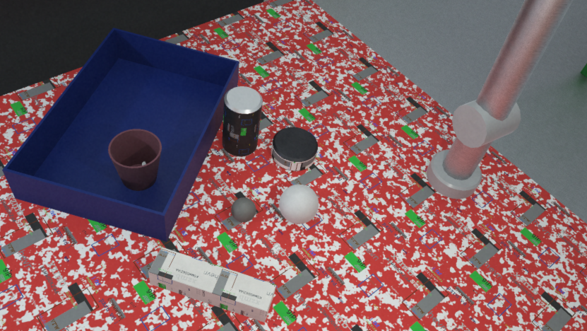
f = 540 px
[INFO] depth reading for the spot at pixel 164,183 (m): 0.93
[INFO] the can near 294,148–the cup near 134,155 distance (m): 0.28
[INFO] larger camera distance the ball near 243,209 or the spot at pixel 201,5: spot at pixel 201,5
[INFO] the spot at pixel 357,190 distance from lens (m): 0.98
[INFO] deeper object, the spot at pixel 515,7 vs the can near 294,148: spot at pixel 515,7
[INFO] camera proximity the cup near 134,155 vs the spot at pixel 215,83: cup near 134,155
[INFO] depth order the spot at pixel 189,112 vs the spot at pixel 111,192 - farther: spot at pixel 189,112
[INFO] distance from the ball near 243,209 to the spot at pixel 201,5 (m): 0.72
